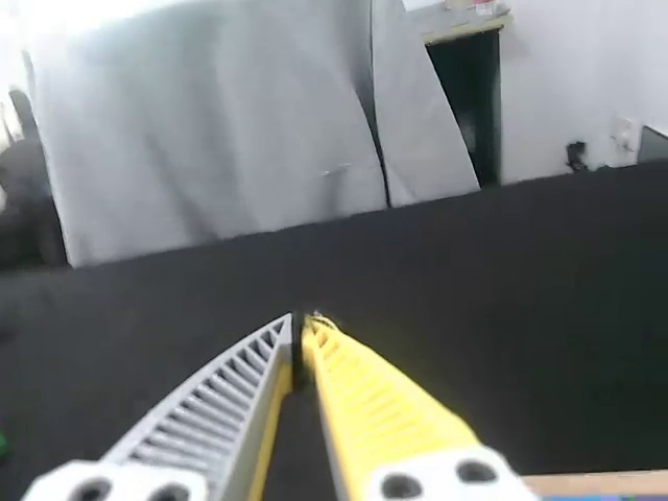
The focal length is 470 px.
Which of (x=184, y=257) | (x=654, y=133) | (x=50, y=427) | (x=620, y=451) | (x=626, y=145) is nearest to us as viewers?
(x=620, y=451)

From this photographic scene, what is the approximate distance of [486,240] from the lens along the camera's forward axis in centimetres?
37.4

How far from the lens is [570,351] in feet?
0.87

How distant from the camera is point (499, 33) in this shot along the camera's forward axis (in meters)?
1.69

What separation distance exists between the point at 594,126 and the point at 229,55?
149.9cm

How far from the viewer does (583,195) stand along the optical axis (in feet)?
1.29

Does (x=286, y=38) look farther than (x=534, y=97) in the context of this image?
No

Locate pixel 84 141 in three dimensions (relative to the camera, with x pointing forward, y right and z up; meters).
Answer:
(0.627, -0.314, 0.136)

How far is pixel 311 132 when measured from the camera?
627 mm

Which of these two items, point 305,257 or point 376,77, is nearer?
point 305,257

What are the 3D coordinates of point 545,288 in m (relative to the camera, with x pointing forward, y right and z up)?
(0.311, 0.145, -0.029)

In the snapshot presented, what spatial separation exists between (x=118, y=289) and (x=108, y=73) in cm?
30.4

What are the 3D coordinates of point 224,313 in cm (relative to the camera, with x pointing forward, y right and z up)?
(37.5, -7.8, -5.4)

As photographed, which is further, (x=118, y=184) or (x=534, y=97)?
(x=534, y=97)

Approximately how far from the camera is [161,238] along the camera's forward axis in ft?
2.23

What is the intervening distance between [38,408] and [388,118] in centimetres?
50.4

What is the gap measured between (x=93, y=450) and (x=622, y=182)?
438 mm

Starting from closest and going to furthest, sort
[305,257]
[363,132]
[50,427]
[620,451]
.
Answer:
[620,451], [50,427], [305,257], [363,132]

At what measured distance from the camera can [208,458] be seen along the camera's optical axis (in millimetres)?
78

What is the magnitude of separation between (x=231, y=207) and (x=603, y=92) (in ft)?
4.67

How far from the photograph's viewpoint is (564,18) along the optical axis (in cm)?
157.7

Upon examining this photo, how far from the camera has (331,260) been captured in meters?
0.41

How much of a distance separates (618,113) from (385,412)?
1.73 meters
